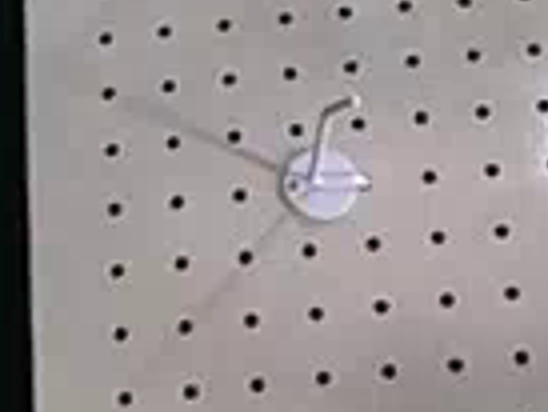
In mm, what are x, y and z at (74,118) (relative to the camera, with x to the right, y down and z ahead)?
(-94, -41, 414)

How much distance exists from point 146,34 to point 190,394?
17.5cm

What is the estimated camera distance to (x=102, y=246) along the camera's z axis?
0.39 meters

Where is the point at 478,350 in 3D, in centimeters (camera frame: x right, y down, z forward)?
(8.9, 6.3, 37.2)

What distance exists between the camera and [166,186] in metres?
0.40

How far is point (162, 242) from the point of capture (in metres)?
0.39

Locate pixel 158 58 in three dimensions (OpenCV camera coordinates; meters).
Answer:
(-0.055, -0.070, 0.422)

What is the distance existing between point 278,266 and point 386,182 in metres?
0.06

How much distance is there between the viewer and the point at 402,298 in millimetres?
381

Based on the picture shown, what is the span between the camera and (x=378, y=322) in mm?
378

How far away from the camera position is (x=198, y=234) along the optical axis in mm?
394

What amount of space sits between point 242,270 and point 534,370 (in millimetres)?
135

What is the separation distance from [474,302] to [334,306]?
0.06 metres

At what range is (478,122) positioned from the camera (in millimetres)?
405

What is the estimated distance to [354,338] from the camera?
37.6cm

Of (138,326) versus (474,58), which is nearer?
(138,326)

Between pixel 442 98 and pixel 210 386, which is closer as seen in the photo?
pixel 210 386

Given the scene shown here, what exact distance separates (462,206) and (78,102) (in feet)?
0.61

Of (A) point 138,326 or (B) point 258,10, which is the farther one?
(B) point 258,10

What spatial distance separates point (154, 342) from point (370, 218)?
11.1 centimetres

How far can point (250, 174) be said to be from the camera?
0.40 metres
